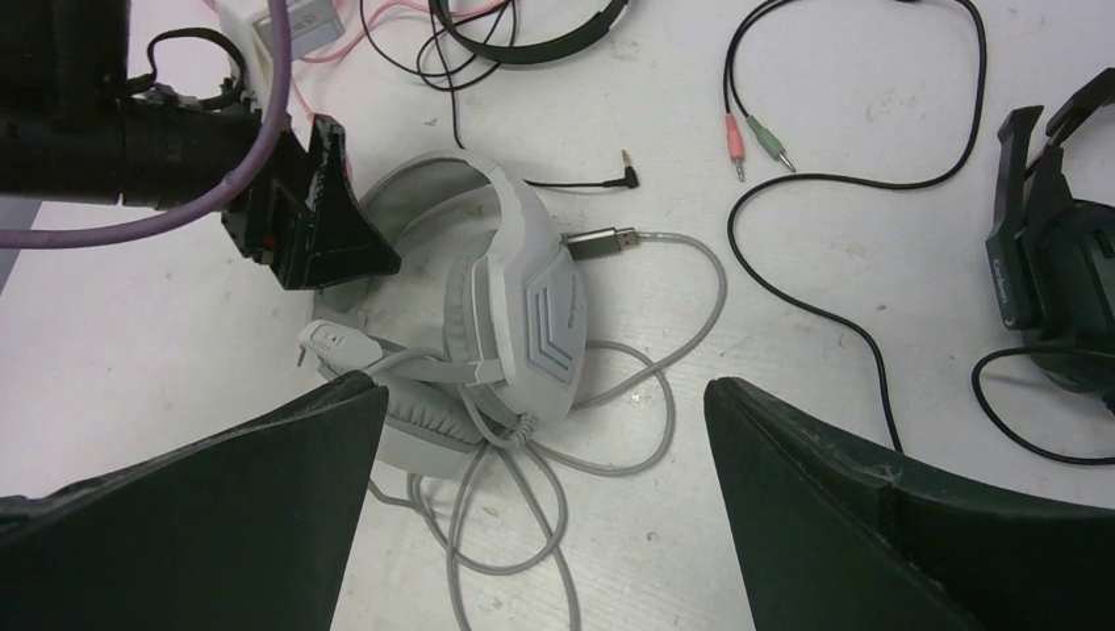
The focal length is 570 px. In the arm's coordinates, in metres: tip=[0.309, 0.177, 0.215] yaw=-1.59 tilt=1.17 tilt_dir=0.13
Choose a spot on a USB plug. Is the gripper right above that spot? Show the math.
USB plug: pixel (605, 242)
Going straight down, the gripper lands at: (662, 433)
Error right in the picture ≈ -0.029 m
Error up in the picture ≈ 0.121 m
Picture right, in the arm's axes = (cos(yaw), sin(yaw)) = (cos(-1.59), sin(-1.59)) = (-0.019, -1.000)
Picture up, in the arm's axes = (-sin(yaw), cos(yaw)) = (1.000, -0.019)
Move = error right * picture right + error up * picture up = -0.029 * (-0.019, -1.000) + 0.121 * (1.000, -0.019) = (0.122, 0.027) m
New position = tip + move = (0.309, 0.177) + (0.122, 0.027) = (0.431, 0.204) m
Distance to move = sqrt(0.122^2 + 0.027^2) = 0.125 m
Lined up (within 0.02 m)? 0.125 >= 0.02, so no
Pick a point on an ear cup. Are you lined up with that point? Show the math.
Ear cup: pixel (546, 310)
Going straight down, the gripper lands at: (662, 433)
Error right in the picture ≈ -0.048 m
Error up in the picture ≈ 0.061 m
Picture right, in the arm's axes = (cos(yaw), sin(yaw)) = (cos(-1.59), sin(-1.59)) = (-0.019, -1.000)
Picture up, in the arm's axes = (-sin(yaw), cos(yaw)) = (1.000, -0.019)
Move = error right * picture right + error up * picture up = -0.048 * (-0.019, -1.000) + 0.061 * (1.000, -0.019) = (0.062, 0.047) m
New position = tip + move = (0.309, 0.177) + (0.062, 0.047) = (0.371, 0.224) m
Distance to move = sqrt(0.062^2 + 0.047^2) = 0.078 m
Lined up (within 0.02 m)? 0.078 >= 0.02, so no
